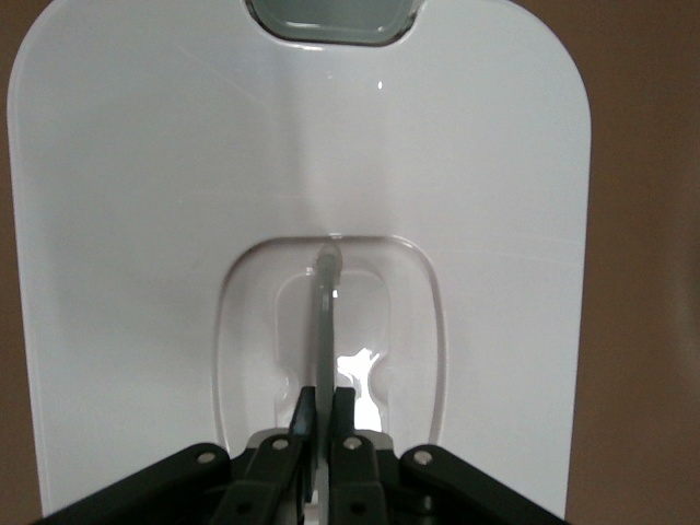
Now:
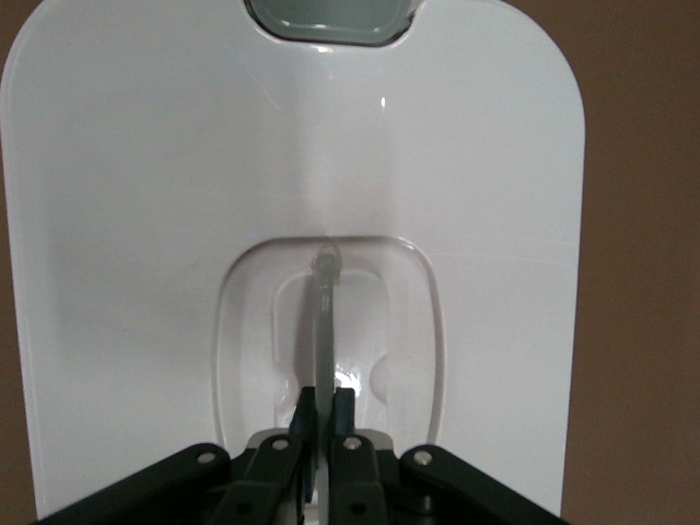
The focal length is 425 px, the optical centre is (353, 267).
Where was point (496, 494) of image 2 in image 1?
on the gripper
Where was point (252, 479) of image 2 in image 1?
on the gripper
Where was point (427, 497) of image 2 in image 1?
on the gripper
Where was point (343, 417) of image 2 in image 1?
on the gripper
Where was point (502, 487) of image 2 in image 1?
on the gripper
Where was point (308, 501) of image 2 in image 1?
on the gripper
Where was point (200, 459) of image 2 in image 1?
on the gripper
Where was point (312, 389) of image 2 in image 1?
on the gripper
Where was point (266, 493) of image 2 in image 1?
on the gripper
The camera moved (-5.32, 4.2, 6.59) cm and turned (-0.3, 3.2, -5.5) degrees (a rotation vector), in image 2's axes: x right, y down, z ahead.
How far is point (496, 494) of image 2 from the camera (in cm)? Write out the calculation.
Same point in image 1: it moves with the camera, so can't triangulate
Depth by eye ≈ 9.6 cm
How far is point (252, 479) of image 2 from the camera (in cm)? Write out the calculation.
Same point in image 1: it moves with the camera, so can't triangulate
Depth by eye ≈ 9.7 cm
